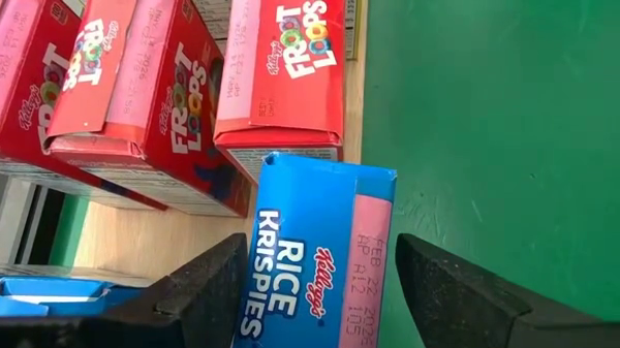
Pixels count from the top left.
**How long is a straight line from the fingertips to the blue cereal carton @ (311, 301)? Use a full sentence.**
The gap from the gripper tips to the blue cereal carton @ (311, 301) is around 2.7 centimeters.

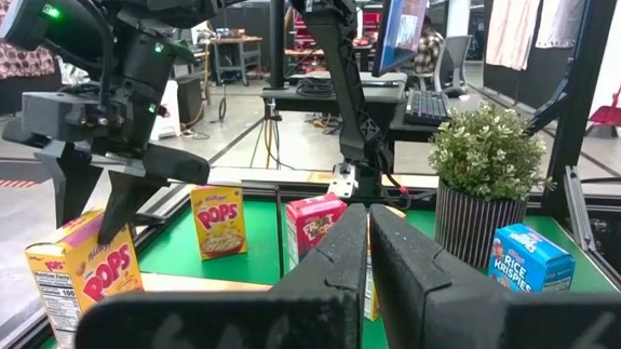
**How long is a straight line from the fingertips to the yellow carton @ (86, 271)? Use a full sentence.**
The gap from the gripper tips to the yellow carton @ (86, 271) is around 31.8 centimeters.

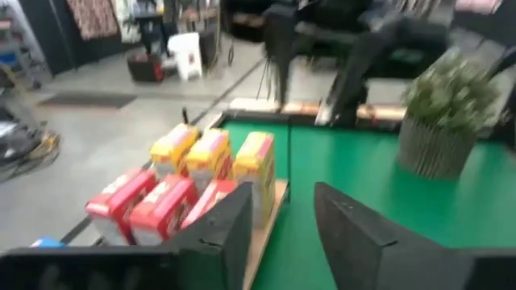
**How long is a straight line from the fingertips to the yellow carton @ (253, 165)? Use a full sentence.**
The gap from the gripper tips to the yellow carton @ (253, 165) is around 22.8 centimeters.

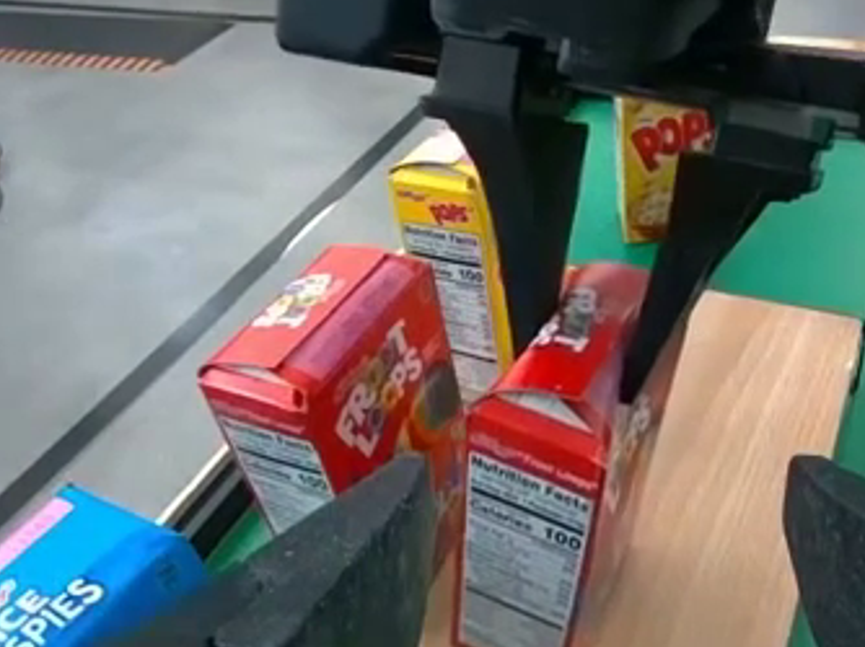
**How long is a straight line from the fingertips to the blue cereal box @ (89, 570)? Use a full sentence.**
The gap from the gripper tips to the blue cereal box @ (89, 570) is around 14.3 centimeters.

